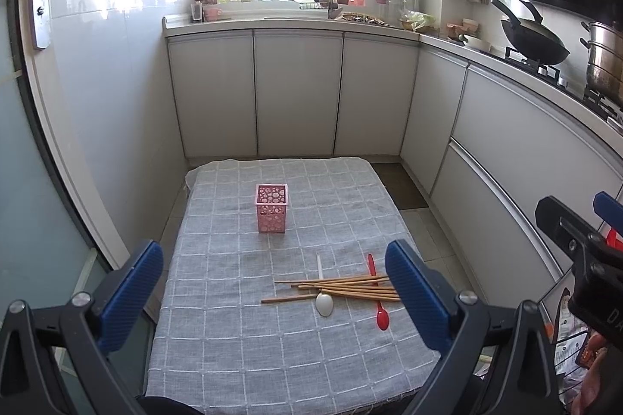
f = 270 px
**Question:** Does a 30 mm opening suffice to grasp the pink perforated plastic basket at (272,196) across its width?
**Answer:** No.

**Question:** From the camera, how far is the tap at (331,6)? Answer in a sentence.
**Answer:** That's 1331 mm.

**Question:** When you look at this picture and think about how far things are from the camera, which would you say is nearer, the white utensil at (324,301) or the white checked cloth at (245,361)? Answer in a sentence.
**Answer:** The white checked cloth sits closer.

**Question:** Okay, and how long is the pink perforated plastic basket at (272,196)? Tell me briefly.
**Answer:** close to 115 mm

